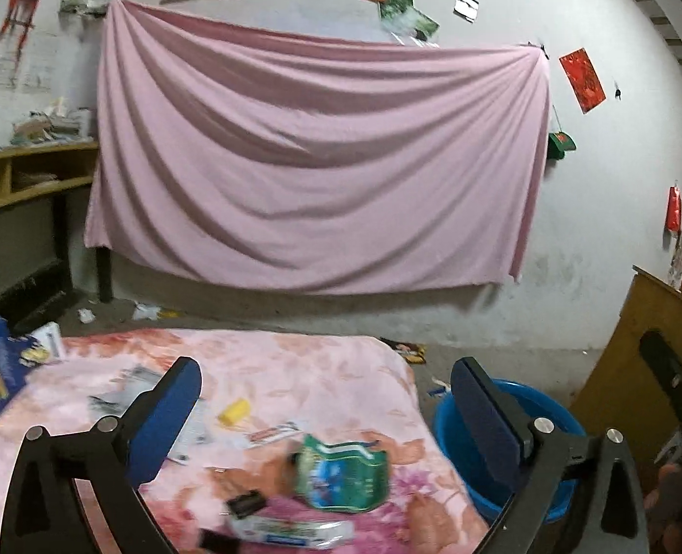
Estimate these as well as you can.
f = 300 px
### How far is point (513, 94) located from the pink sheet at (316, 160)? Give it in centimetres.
88.0 centimetres

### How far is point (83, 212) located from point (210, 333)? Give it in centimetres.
118.8 centimetres

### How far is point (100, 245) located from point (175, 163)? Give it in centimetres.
46.8 centimetres

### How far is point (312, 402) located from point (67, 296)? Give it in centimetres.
142.9 centimetres

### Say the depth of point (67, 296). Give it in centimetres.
97.5 centimetres

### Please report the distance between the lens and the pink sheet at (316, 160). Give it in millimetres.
971 millimetres

